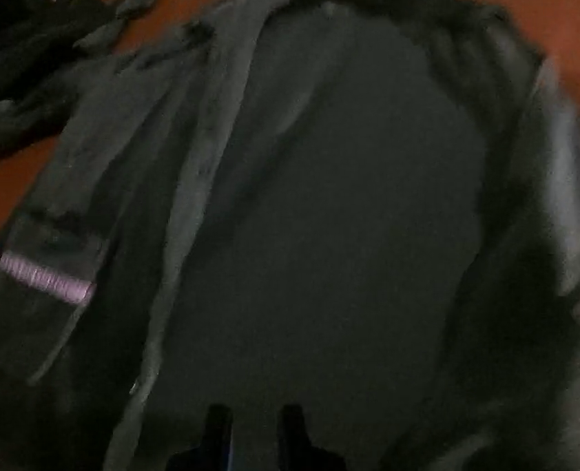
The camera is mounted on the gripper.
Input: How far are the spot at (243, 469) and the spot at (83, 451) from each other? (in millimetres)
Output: About 127 mm, straight-line.
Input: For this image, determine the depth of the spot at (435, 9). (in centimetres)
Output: Depth: 46.3 cm.
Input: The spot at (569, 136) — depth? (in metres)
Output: 0.284 m from the camera.
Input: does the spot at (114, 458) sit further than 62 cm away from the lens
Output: No.
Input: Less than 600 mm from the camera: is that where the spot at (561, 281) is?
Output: Yes.
